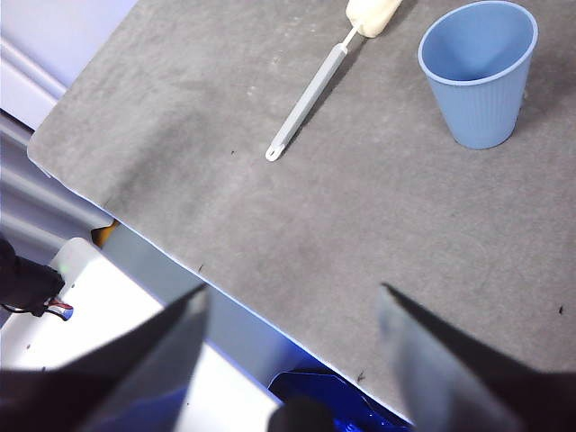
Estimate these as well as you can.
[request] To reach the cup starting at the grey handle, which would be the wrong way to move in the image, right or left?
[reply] Left
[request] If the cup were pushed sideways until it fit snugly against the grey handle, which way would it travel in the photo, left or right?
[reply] Left
